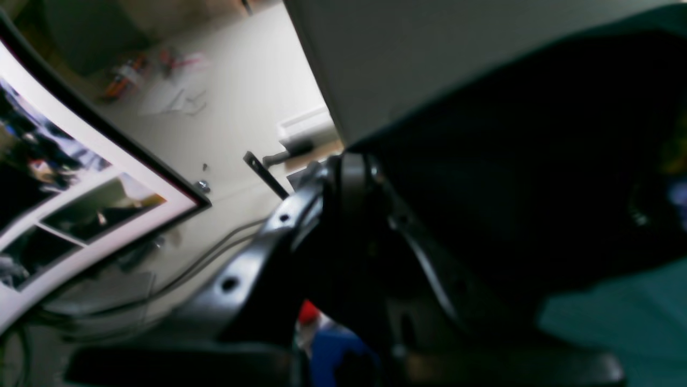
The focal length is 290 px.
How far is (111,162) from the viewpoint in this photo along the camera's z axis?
31.1cm

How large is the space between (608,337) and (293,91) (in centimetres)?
78.8

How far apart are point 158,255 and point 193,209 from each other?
0.32 metres

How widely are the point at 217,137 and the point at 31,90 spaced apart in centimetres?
53.2

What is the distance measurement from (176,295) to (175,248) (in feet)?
0.35

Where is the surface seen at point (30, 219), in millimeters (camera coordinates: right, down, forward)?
(-362, 26, 324)

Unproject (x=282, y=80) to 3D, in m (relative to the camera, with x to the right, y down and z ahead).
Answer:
(-0.186, -0.323, 0.813)

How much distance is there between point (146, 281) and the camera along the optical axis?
59.6 centimetres

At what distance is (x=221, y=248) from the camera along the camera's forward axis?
0.60 meters

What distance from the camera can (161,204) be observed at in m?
0.38

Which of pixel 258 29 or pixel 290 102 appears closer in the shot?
pixel 290 102

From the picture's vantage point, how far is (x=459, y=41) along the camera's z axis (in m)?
0.46

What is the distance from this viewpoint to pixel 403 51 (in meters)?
0.44

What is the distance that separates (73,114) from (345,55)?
31.9 cm

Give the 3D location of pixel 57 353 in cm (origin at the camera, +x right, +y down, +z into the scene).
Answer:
(-58.9, 31.6, 57.4)

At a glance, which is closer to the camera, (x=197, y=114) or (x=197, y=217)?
(x=197, y=217)

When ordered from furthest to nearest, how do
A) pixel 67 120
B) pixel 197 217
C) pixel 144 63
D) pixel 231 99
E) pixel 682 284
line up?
pixel 144 63, pixel 231 99, pixel 197 217, pixel 682 284, pixel 67 120

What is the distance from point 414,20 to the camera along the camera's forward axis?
408mm

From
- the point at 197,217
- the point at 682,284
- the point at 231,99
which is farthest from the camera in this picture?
the point at 231,99

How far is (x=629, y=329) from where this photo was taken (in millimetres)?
371

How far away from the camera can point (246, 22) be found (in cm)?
103.6

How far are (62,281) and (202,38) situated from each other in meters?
0.98

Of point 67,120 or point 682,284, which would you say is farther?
point 682,284
